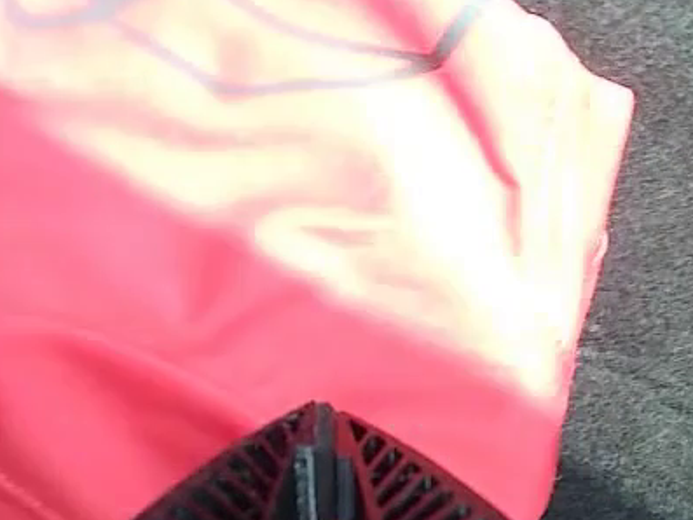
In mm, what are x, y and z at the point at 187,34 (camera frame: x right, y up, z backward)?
(-36, 52, -189)

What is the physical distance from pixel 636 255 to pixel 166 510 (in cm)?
14.7

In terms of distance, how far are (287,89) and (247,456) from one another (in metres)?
0.10

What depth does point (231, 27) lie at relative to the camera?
0.19 metres

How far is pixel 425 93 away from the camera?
19.1 centimetres

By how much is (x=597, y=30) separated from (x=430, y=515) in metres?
0.14

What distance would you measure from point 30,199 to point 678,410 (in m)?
0.17

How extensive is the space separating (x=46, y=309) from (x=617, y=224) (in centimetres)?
14.2

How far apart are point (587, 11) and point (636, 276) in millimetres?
68

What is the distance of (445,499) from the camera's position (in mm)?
107

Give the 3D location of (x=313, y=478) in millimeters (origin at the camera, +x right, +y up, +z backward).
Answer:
(-5, -34, -121)

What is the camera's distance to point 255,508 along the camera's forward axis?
10.6cm

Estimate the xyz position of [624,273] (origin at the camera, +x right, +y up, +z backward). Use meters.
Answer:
(0.074, -0.003, -0.206)

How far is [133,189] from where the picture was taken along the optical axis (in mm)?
184

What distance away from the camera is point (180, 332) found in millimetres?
182

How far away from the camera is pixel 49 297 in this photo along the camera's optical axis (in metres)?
0.19

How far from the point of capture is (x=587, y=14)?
0.638 ft

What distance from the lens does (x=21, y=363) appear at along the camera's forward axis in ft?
0.61
